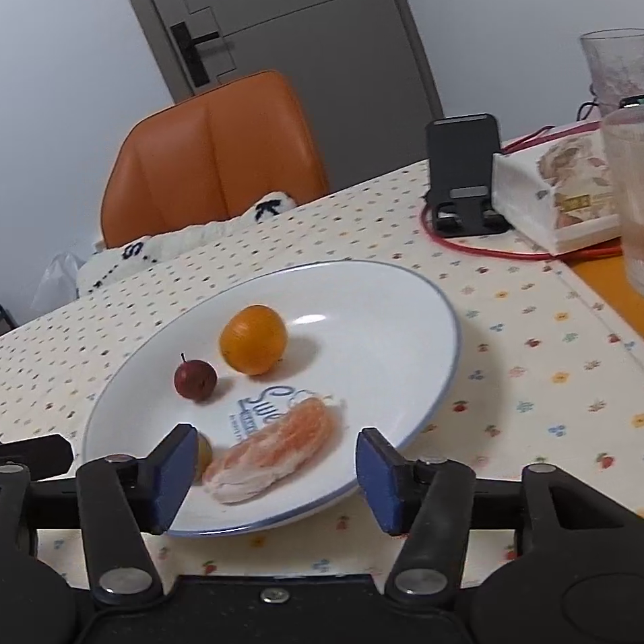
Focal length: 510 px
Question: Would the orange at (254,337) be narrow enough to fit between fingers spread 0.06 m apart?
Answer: yes

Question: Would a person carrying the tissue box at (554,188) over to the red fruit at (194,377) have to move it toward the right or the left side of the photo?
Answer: left

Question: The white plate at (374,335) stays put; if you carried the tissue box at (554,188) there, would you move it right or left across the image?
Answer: left

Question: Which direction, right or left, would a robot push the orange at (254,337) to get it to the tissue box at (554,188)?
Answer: right

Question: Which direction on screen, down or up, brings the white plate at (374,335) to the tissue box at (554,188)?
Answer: up

